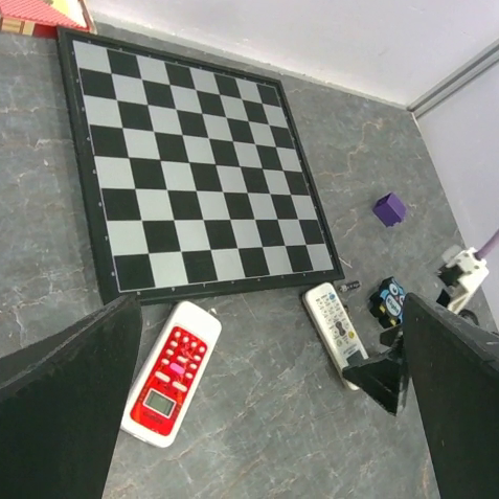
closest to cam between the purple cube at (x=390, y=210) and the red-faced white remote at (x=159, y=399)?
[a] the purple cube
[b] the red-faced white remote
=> [b] the red-faced white remote
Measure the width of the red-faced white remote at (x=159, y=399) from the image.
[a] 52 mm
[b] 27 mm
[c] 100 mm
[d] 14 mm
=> [a] 52 mm
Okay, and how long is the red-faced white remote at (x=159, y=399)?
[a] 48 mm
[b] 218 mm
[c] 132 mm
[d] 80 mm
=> [c] 132 mm
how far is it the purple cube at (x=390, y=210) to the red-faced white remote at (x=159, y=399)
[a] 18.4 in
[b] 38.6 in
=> [a] 18.4 in
